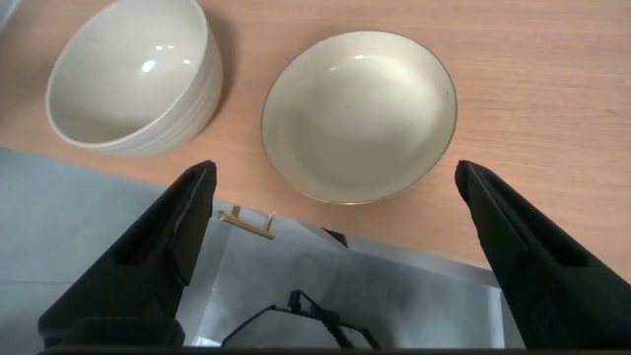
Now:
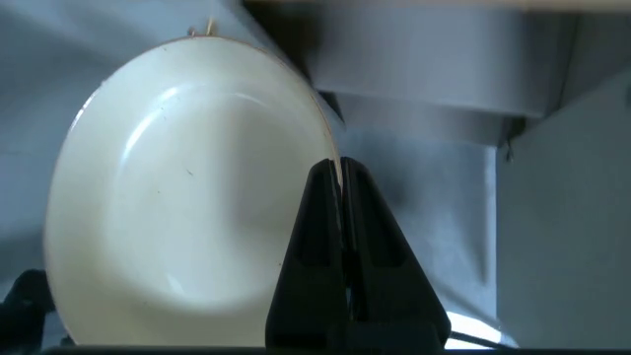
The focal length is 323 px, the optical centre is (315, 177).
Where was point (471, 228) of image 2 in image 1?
out of view
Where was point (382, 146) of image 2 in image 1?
[386, 268]
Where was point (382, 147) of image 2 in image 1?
[386, 269]
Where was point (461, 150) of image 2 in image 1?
[468, 280]
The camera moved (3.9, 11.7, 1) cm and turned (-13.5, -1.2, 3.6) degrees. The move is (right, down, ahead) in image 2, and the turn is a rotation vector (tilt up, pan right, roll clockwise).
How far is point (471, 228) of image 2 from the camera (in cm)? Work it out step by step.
Same point in image 1: out of view, so can't triangulate
Depth by eye: about 88.1 cm
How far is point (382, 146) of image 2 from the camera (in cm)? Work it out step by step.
Same point in image 1: (386, 268)
Lens distortion: small
Without the rotation = (386, 268) rotated by (13.5, 1.2, -3.6) degrees = (394, 185)
Disparity in y = 185 - 146 = 39 px
Pixels from centre = 185 - 177 = 8 px
Depth = (focal length * move down - pixels from centre * move ahead) / disparity = (323 * 11.7 - 8 * 1) / 39 = (3779.1 - 8) / 39 = 3771.1 / 39 = 96.7 cm
